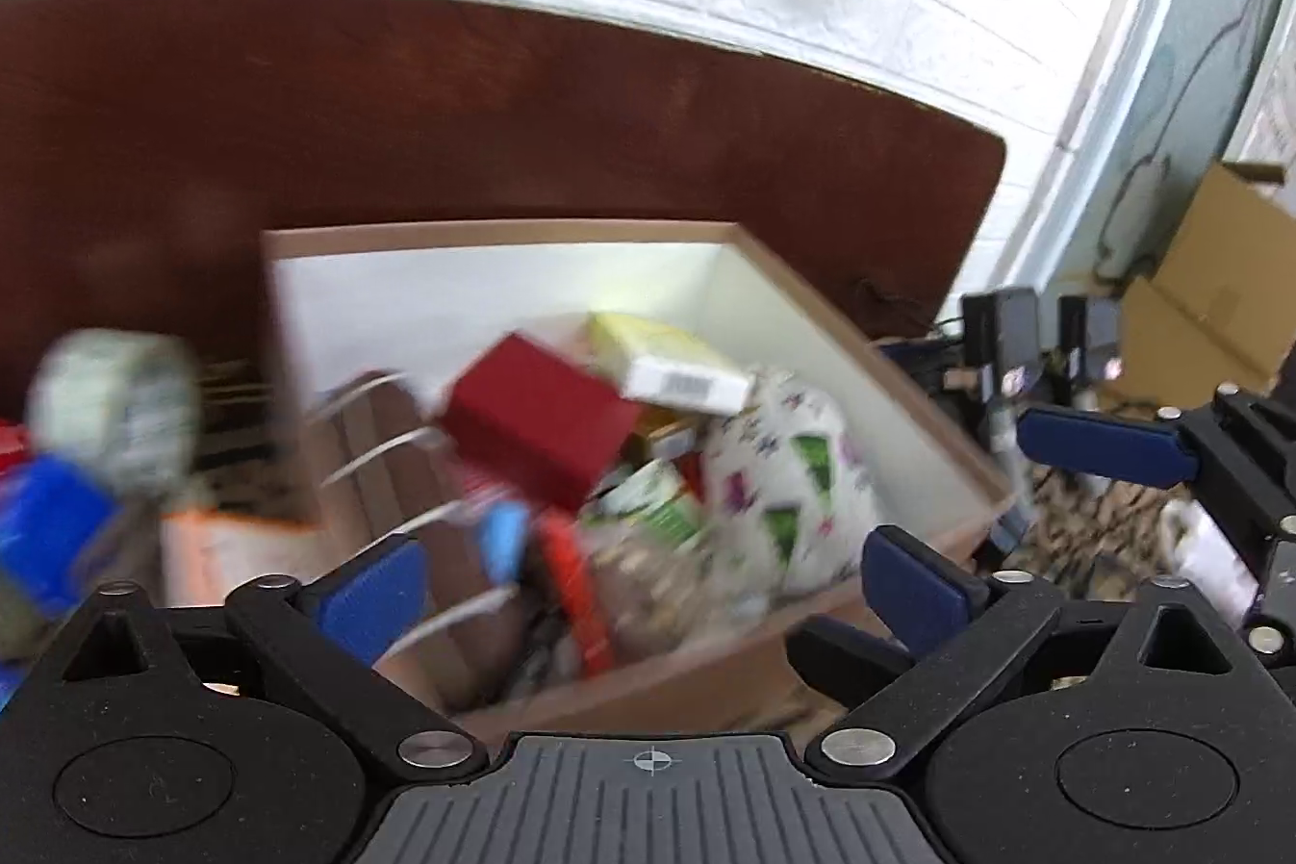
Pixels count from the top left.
The tape roll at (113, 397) should sit in the middle of the final image. Trimming is not allowed, only adding canvas: which side, left or right?
(A) left
(B) right
-> A
Pulling the tape roll to centre it in the picture: is the leading edge its left or right side?
(A) left
(B) right
-> B
